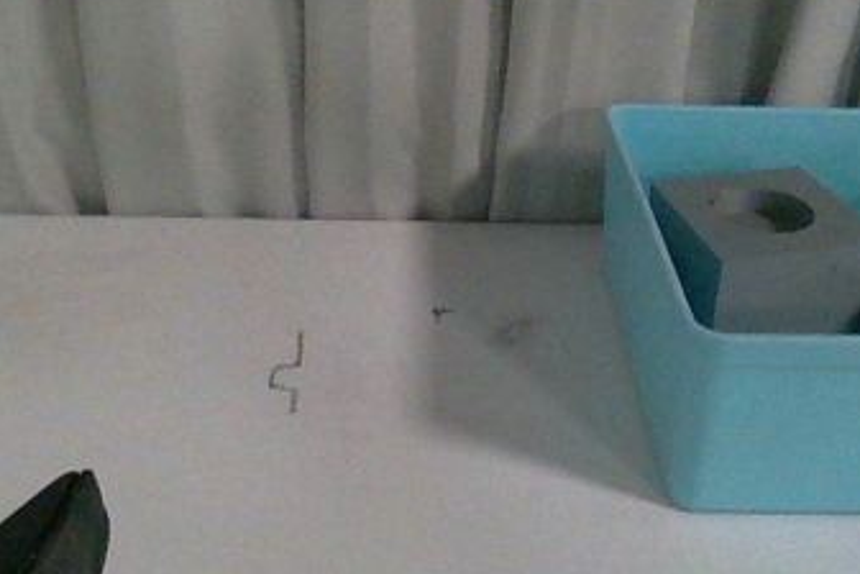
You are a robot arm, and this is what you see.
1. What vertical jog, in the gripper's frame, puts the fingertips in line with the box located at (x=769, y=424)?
Down by 0.200 m.
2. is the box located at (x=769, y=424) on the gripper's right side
Yep
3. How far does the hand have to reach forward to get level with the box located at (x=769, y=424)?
Roughly 0.257 m.
